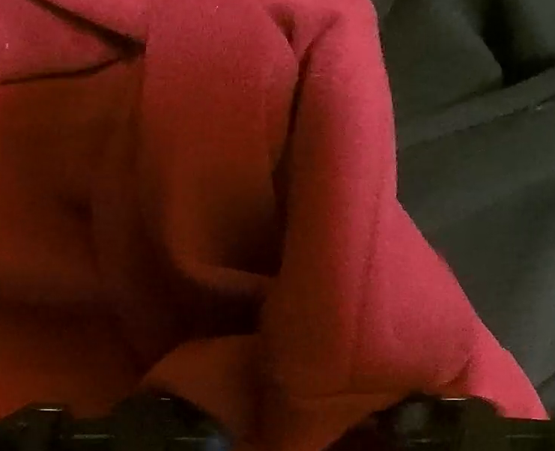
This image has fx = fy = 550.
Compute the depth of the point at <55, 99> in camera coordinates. That's 13.5 cm.
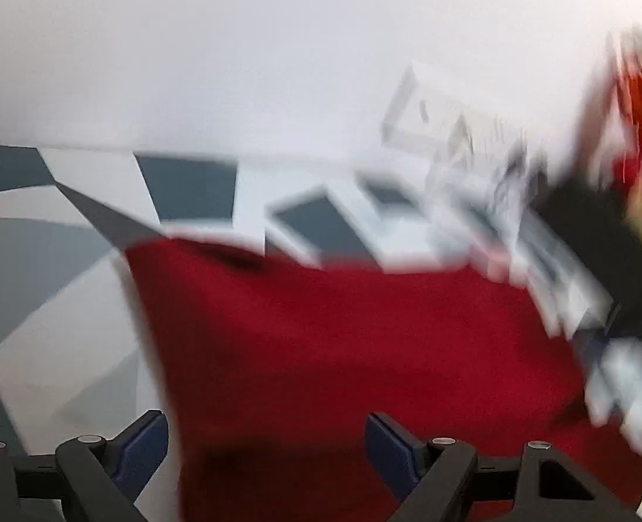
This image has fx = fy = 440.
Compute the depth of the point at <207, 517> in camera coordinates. That's 17.1 cm.
